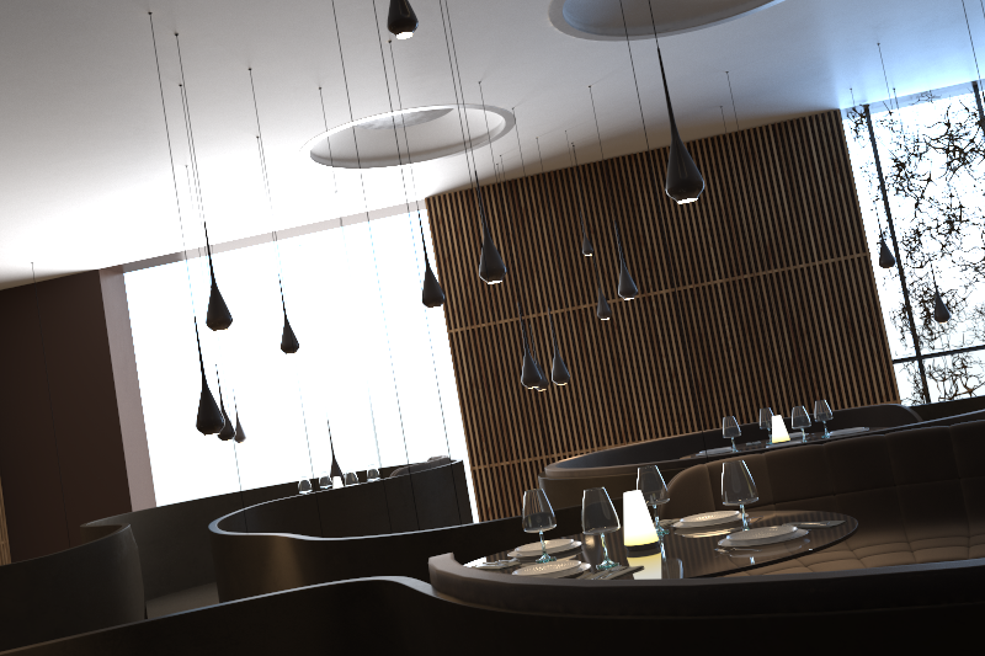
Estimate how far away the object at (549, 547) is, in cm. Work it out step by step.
Opposite edges: (512, 554), (580, 543)
Physical size ~ 30.5 cm
Size in the image = sqrt((580 - 512)**2 + (554 - 543)**2) = 69 px
Focal length ~ 1090 px
Depth = focal length * physical size / size in the image = 1090 * 30.5 / 69 = 481.8 cm
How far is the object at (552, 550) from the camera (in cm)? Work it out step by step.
Opposite edges: (510, 554), (581, 545)
Physical size ~ 31.7 cm
Size in the image = sqrt((581 - 510)**2 + (554 - 545)**2) = 72 px
Depth = focal length * physical size / size in the image = 1090 * 31.7 / 72 = 479.9 cm
